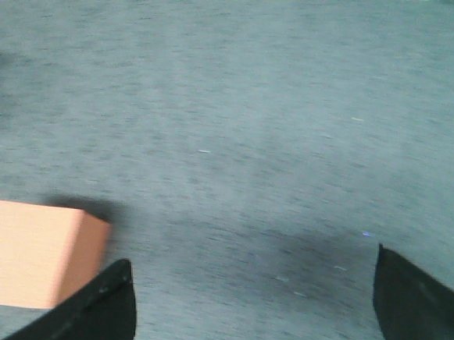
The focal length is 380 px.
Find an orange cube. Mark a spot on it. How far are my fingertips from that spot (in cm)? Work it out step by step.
Where the fingertips would meet: pixel (257, 283), depth ~ 11.7 cm
Orange cube: pixel (52, 246), depth ~ 22.7 cm
Forward = object depth - fingertip depth = 22.7 - 11.7 = 11.0 cm
Right of the fingertips ~ -11.7 cm
Down from the fingertips ~ 0.8 cm
Distance = sqrt(forward**2 + right**2 + down**2) = sqrt(11.0**2 + (-11.7)**2 + 0.8**2) = 16.1 cm
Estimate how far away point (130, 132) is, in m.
0.317
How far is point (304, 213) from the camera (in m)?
0.308
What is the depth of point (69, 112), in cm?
31.8
